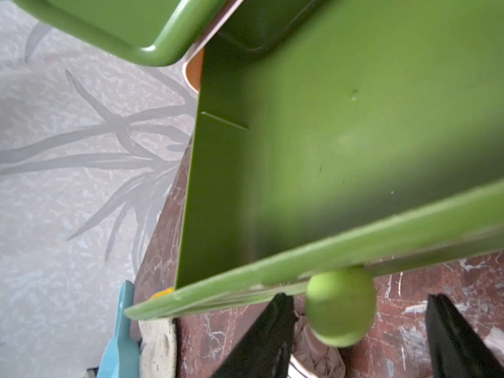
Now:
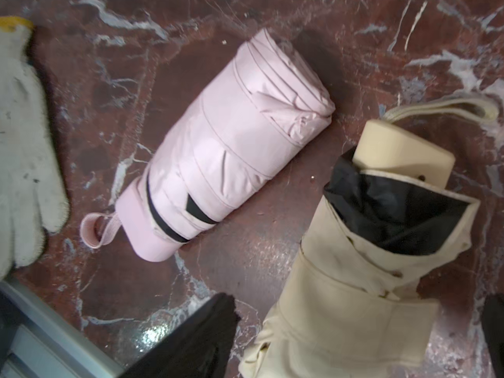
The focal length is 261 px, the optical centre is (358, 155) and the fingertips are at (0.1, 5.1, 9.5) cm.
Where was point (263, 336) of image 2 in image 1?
out of view
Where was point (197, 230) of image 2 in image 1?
out of view
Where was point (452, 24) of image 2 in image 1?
[434, 266]
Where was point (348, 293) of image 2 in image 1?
out of view
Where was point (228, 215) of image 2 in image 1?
out of view
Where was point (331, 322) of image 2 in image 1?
out of view
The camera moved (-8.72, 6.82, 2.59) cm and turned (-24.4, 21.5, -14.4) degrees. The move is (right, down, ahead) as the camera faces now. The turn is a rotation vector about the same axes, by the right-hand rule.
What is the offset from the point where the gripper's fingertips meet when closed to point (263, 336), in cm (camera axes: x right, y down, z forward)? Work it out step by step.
Match in image 1: out of view, so can't triangulate
Depth by eye ≈ 13.1 cm
Right of the camera ≈ -4.8 cm
Down from the camera ≈ 8.5 cm
Offset = (right, down, depth) - fingertips = (-4.8, 8.5, 13.1) - (0.1, 5.1, 9.5) = (-4.9, 3.4, 3.6) cm
Is that point where the fingertips would close? no
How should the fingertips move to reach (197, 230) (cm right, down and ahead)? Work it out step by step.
Match in image 1: out of view, so can't triangulate
Depth by eye ≈ 17.1 cm
Right of the camera ≈ -10.6 cm
Down from the camera ≈ 4.6 cm
Offset = (right, down, depth) - fingertips = (-10.6, 4.6, 17.1) - (0.1, 5.1, 9.5) = (-10.7, -0.5, 7.6) cm
Is that point where the fingertips would close? no
